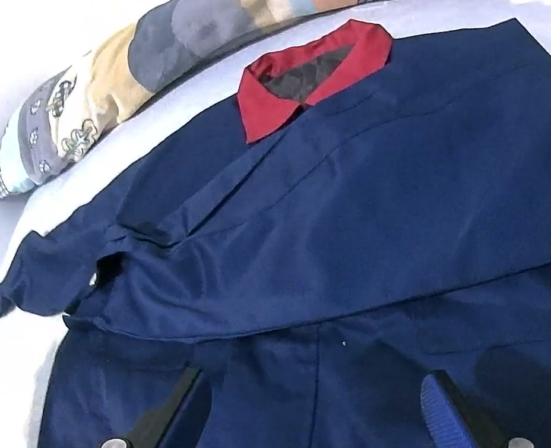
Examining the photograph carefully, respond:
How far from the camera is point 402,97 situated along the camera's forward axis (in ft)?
0.82

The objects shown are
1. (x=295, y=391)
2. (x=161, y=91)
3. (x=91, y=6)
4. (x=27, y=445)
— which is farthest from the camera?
(x=91, y=6)

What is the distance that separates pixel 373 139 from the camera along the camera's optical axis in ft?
0.76

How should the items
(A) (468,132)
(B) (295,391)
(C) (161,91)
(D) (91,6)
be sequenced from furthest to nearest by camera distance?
(D) (91,6), (C) (161,91), (A) (468,132), (B) (295,391)

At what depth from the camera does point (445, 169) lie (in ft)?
0.63

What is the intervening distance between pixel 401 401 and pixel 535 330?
0.228 ft

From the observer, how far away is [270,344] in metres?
0.20

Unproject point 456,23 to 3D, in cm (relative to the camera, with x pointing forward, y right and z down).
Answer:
(31.2, 17.8, -21.8)

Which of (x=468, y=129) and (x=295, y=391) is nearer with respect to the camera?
(x=295, y=391)

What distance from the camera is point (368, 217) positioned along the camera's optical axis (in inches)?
8.06

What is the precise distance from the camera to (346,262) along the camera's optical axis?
19.7cm

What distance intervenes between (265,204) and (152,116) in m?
0.39

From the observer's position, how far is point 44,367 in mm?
348

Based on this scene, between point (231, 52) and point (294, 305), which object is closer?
point (294, 305)

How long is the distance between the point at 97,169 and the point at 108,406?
45.3 centimetres

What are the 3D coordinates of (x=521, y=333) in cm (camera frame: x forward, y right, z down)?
(13.0, 10.7, 4.5)

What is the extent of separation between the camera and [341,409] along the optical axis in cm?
15.5

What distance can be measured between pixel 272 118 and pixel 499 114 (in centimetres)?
19.5

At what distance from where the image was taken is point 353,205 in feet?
0.71

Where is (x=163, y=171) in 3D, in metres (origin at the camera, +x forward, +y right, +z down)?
(0.392, -0.123, -0.060)

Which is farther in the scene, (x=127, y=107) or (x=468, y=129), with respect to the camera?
(x=127, y=107)

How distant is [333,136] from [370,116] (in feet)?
0.10

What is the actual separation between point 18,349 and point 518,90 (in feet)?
2.10
